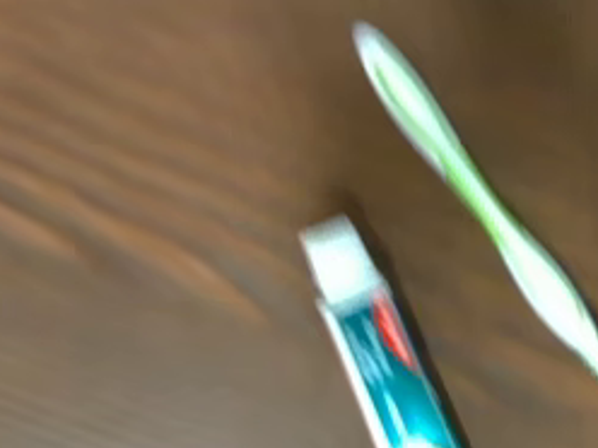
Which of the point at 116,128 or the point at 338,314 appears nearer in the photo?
the point at 338,314

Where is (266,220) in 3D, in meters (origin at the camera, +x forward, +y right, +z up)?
(0.254, -0.010, 0.001)

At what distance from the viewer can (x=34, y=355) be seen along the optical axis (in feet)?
0.817

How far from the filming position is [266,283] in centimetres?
25.1

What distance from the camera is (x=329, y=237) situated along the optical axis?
234 millimetres

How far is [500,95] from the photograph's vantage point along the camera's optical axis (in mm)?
258

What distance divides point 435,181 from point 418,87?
3.1 centimetres

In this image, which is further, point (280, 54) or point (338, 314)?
point (280, 54)

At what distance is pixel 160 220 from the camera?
255 millimetres

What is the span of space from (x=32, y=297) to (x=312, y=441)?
9.8 cm

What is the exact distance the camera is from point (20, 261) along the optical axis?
25.4cm

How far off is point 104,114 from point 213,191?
4.3cm

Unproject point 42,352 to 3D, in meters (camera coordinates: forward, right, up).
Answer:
(0.249, -0.078, -0.040)

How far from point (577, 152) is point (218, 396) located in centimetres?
14.1

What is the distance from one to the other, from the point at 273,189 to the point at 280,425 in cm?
7.5

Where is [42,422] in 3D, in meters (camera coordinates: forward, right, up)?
(0.246, -0.078, -0.061)

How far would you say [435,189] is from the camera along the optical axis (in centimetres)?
25.4

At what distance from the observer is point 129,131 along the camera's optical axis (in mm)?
259

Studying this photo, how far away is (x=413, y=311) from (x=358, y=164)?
5.1 centimetres

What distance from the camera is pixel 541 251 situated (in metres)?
0.243

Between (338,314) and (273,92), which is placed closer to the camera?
(338,314)
